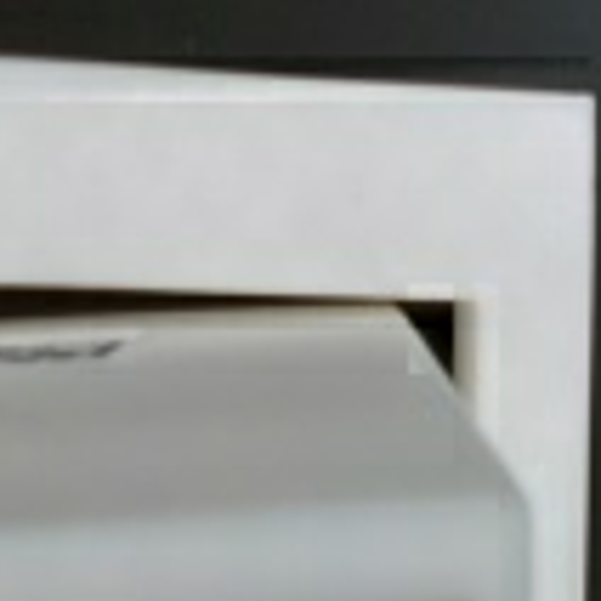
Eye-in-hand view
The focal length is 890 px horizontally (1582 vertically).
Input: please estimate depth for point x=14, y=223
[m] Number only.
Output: 0.150
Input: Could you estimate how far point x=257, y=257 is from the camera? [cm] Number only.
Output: 15.0
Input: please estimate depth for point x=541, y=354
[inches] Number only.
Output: 5.9
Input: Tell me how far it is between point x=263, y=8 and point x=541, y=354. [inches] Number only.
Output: 2.6
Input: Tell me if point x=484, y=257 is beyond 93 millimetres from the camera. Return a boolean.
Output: true
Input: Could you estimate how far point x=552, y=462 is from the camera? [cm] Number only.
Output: 15.0
